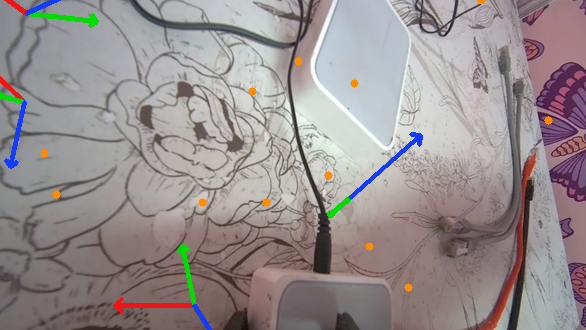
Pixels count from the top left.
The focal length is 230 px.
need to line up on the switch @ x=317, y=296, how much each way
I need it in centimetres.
1.1 cm to the right; 1.4 cm up

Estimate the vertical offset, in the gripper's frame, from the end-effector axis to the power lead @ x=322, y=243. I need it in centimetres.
1.6 cm up

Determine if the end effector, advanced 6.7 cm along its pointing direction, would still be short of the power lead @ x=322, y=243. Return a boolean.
false

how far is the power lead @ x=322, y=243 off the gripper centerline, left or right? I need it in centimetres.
1.7 cm to the right

